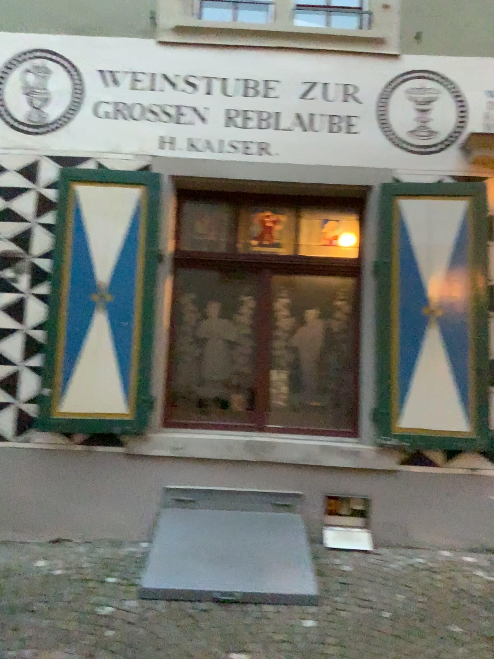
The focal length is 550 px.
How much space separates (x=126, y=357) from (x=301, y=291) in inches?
55.9

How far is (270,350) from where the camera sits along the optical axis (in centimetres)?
419

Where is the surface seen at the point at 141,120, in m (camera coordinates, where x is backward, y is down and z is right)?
(-4.22, -1.54, -0.80)

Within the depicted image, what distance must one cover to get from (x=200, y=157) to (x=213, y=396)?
1810mm

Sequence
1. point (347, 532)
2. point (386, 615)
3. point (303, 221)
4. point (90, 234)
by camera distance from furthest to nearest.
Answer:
point (303, 221) > point (90, 234) > point (347, 532) > point (386, 615)

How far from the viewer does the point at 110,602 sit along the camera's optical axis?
2.95 m

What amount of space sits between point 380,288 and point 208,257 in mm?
1322

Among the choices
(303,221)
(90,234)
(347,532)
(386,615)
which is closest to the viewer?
(386,615)

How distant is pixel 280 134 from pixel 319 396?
79.3 inches

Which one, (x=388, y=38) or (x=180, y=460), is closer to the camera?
(x=180, y=460)

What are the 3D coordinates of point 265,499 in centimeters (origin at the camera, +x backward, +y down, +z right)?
(-382, 123, 13)

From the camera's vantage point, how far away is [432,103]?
165 inches

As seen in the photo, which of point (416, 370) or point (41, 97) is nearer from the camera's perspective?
point (416, 370)

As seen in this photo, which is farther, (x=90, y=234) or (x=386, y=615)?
(x=90, y=234)

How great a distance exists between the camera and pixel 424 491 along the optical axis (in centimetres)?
380

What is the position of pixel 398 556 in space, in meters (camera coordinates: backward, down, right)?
(-3.60, 1.53, 1.00)

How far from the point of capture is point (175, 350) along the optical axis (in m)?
4.22

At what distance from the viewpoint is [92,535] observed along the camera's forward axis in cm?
380

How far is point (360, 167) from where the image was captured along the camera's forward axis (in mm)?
4148

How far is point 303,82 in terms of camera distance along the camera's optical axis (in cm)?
425

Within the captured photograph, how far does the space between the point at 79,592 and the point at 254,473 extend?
1.33 m

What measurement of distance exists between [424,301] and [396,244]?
459 mm

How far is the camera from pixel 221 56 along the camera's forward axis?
4.27 m
